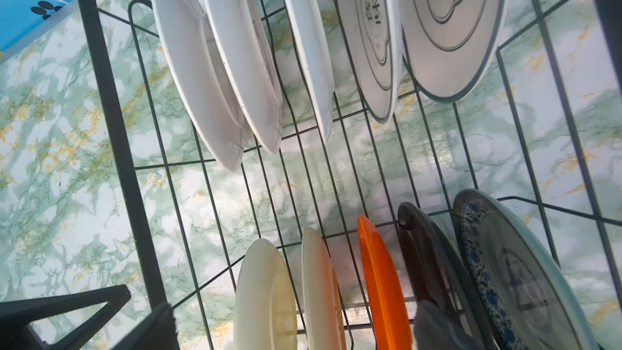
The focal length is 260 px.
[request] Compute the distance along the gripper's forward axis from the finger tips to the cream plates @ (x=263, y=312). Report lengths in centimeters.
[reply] 6.7 centimeters.
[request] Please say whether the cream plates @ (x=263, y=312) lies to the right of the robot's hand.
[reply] No.
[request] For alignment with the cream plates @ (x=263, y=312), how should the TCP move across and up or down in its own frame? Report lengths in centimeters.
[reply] 2.0 centimeters left, 8.9 centimeters down.
